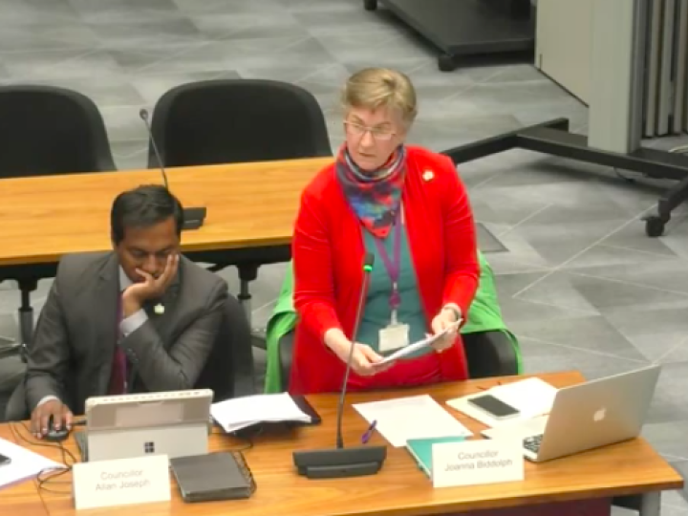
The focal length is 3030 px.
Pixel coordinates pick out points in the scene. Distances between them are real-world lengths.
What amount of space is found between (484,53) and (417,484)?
12880mm

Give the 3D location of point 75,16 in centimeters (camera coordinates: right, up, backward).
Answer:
(-198, 178, -2238)

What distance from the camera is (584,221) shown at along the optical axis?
14.1 m

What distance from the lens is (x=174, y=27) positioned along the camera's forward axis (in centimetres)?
2173

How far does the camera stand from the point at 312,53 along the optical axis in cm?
2012

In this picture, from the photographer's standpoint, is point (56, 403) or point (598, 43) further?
point (598, 43)

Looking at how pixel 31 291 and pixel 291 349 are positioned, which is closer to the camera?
pixel 291 349

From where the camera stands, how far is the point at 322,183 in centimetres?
758

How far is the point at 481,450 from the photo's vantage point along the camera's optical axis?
6674 mm

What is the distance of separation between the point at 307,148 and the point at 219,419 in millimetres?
4308

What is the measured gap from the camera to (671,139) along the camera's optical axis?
656 inches

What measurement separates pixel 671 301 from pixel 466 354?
153 inches

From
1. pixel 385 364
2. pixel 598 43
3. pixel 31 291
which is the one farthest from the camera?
pixel 598 43

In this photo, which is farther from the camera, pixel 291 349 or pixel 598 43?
pixel 598 43

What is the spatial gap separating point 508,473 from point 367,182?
106 cm

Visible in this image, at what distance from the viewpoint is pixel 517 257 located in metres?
13.3

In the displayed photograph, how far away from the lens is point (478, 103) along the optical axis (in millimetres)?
17771

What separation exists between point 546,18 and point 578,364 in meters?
7.69

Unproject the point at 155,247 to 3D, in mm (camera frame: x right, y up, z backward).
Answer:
(-480, 25, -7708)

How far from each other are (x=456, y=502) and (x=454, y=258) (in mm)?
1382

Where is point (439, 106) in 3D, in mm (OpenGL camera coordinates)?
(553, 881, -17644)

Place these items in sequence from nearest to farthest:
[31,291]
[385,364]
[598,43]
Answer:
[385,364]
[31,291]
[598,43]

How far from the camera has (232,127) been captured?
1138 centimetres
